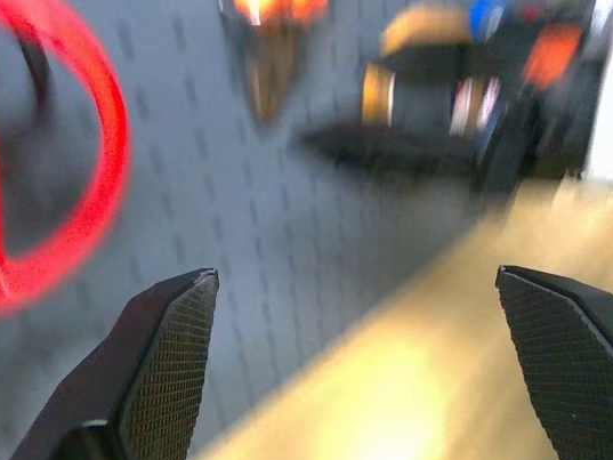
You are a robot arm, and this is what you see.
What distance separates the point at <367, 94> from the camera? Approx. 25.7 cm
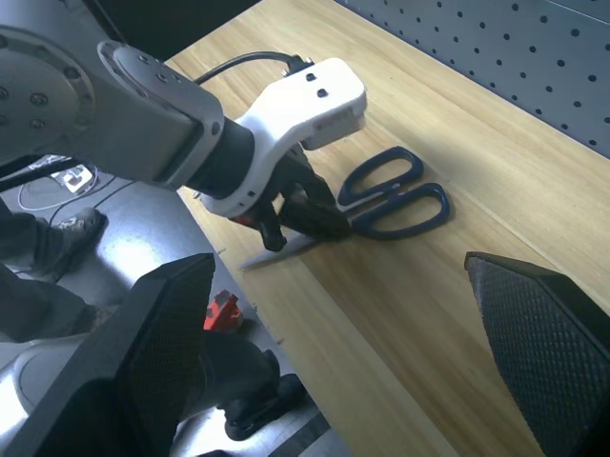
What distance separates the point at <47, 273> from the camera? Approx. 114.9 cm
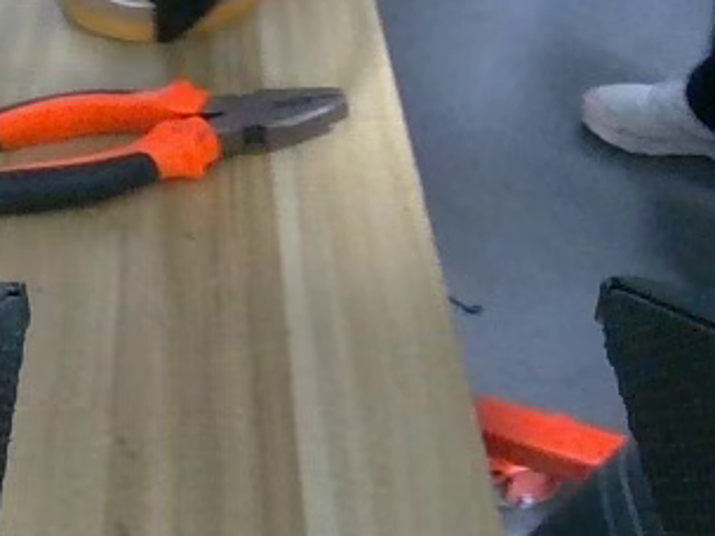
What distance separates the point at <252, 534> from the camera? Approx. 25.4 cm
